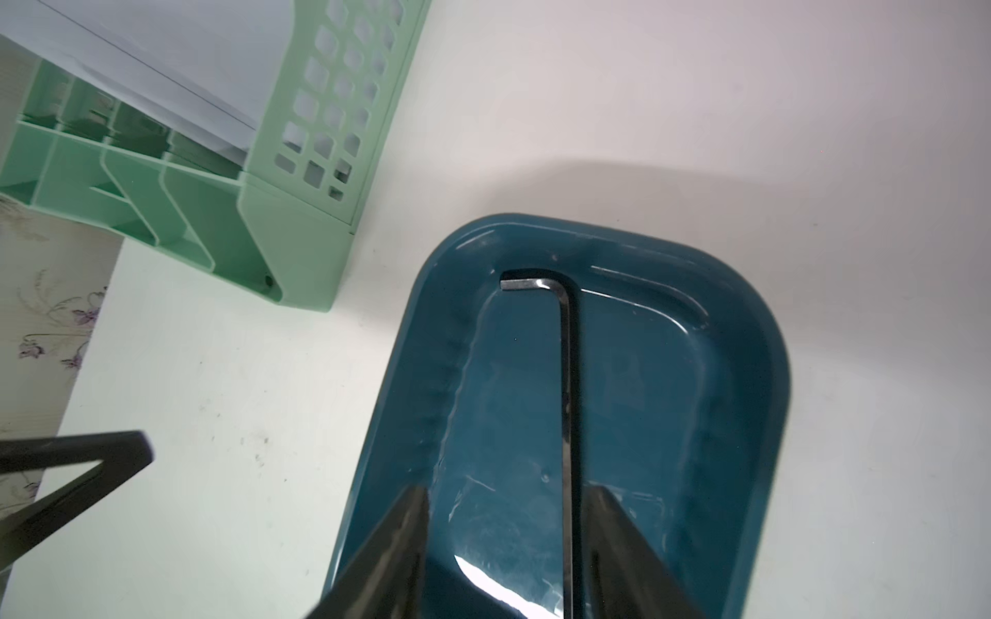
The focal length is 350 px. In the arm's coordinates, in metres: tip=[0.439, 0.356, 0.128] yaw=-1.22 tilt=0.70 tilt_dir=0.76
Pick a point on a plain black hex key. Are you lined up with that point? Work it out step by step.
Plain black hex key: at (568, 402)
Where the gripper would land if lowered straight down: (560, 436)
Gap right in the picture ≈ 0.006 m
Gap up in the picture ≈ 0.018 m
Picture right, in the arm's axes = (cos(yaw), sin(yaw)) = (cos(-1.22), sin(-1.22)) = (0.344, -0.939)
Picture up, in the arm's axes = (-sin(yaw), cos(yaw)) = (0.939, 0.344)
Move = gap right * picture right + gap up * picture up = 0.006 * (0.344, -0.939) + 0.018 * (0.939, 0.344) = (0.019, 0.001) m
Target = tip + move = (0.439, 0.356) + (0.019, 0.001) = (0.458, 0.357) m
Length of the move = sqrt(0.019^2 + 0.001^2) = 0.019 m
Lined up (within 0.02 m)? 0.019 < 0.02, so yes
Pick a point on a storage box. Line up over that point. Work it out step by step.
Storage box: at (774, 374)
Where the gripper would land if lowered straight down: (560, 436)
Gap right in the picture ≈ 0.087 m
Gap up in the picture ≈ 0.033 m
Picture right, in the arm's axes = (cos(yaw), sin(yaw)) = (cos(-1.22), sin(-1.22)) = (0.344, -0.939)
Picture up, in the arm's axes = (-sin(yaw), cos(yaw)) = (0.939, 0.344)
Move = gap right * picture right + gap up * picture up = 0.087 * (0.344, -0.939) + 0.033 * (0.939, 0.344) = (0.061, -0.070) m
Target = tip + move = (0.439, 0.356) + (0.061, -0.070) = (0.500, 0.286) m
Length of the move = sqrt(0.061^2 + (-0.070)^2) = 0.093 m
Lined up already (within 0.02 m)? 0.093 >= 0.02, so no
